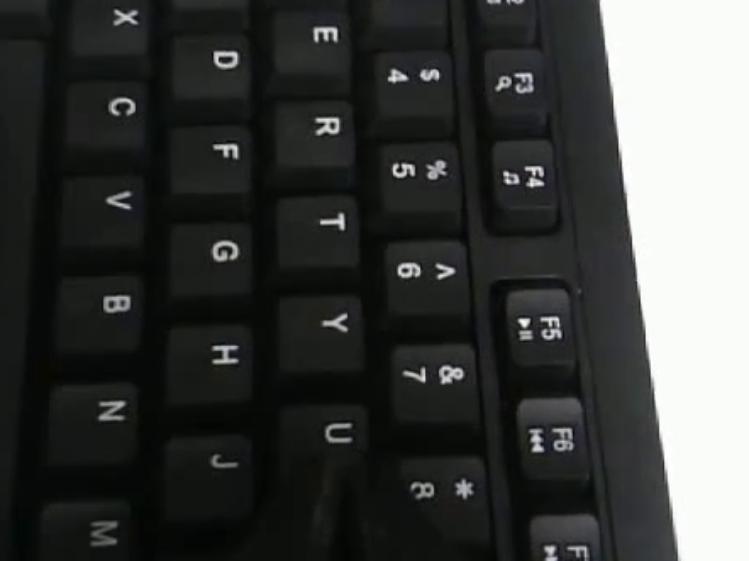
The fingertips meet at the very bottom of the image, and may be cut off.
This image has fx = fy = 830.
> In the picture from the camera on the wrist, what's the up/down difference between the keyboard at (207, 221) and the gripper's direction line? [cm]
3.8 cm up
> What lateral offset separates the keyboard from the gripper's fingertips? [cm]
2.4 cm left
> How much further along its pointing direction must the tool tip go to reach the level of the keyboard? [cm]
4.8 cm
